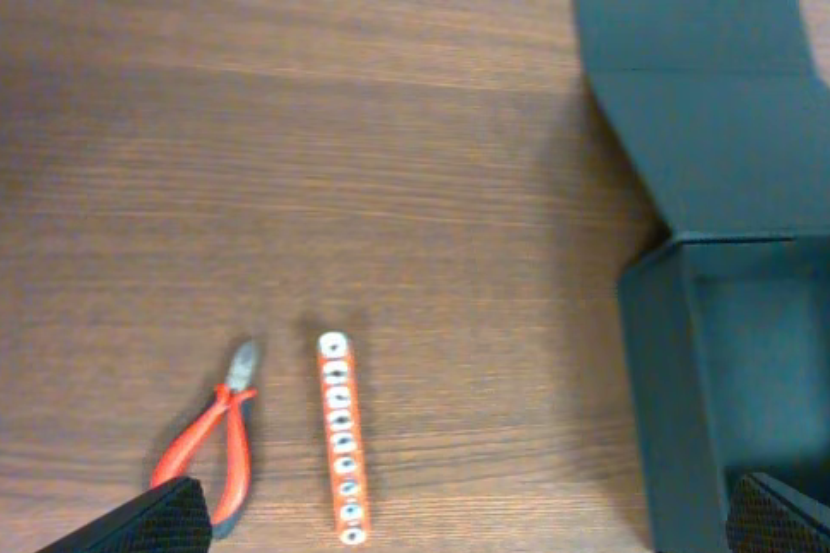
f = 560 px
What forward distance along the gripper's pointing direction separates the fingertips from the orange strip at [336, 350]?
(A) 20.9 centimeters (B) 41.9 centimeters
A
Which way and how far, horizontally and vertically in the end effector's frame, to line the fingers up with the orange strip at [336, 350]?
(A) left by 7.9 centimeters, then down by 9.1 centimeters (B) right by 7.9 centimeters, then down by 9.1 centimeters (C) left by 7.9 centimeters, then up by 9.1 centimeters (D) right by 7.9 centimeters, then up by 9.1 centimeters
A
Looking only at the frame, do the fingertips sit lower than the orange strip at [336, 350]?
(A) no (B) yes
B
